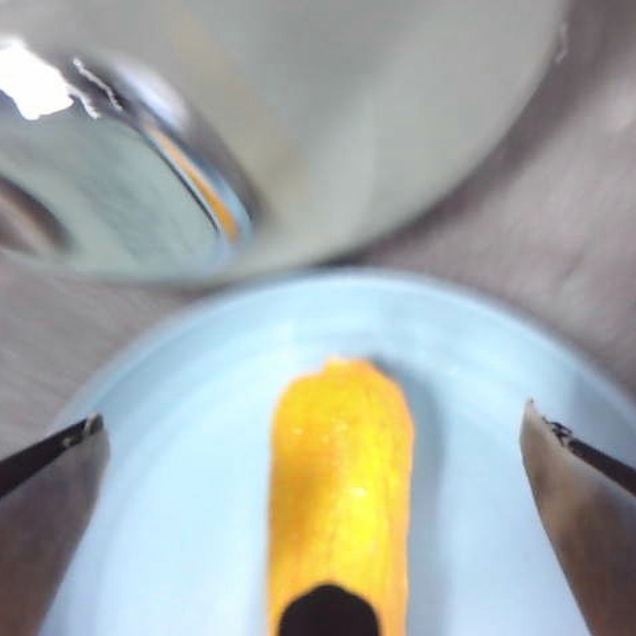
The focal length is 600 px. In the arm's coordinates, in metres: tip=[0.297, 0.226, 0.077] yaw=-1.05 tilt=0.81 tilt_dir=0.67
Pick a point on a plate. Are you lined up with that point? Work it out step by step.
Plate: at (191, 452)
Where the gripper would land if lowered vertically: (334, 457)
Error right in the image ≈ -0.052 m
Error up in the image ≈ 0.009 m
Image right, in the arm's axes = (cos(yaw), sin(yaw)) = (cos(-1.05), sin(-1.05)) = (0.498, -0.867)
Image up, in the arm's axes = (-sin(yaw), cos(yaw)) = (0.867, 0.498)
Move = error right × image right + error up × image up = -0.052 × (0.498, -0.867) + 0.009 × (0.867, 0.498) = (-0.018, 0.050) m
New position = tip + move = (0.297, 0.226) + (-0.018, 0.050) = (0.279, 0.276) m
Length of the move = √((-0.018)² + 0.050²) = 0.053 m
Lined up (within 0.02 m)? 0.053 ≥ 0.02, so no
